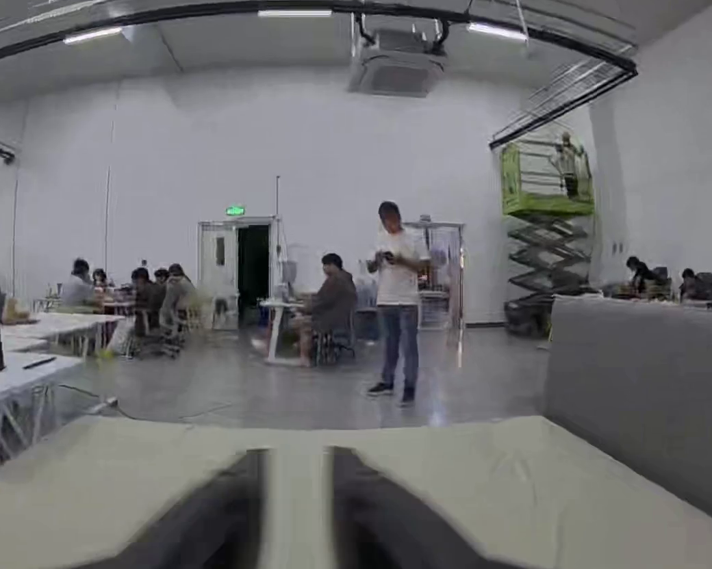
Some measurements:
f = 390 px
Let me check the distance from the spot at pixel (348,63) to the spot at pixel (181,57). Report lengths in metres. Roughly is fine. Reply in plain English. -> About 3.3 m apart.
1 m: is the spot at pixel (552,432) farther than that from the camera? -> yes
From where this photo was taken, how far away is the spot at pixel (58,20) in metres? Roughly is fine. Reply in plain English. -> 3.9 m, roughly.
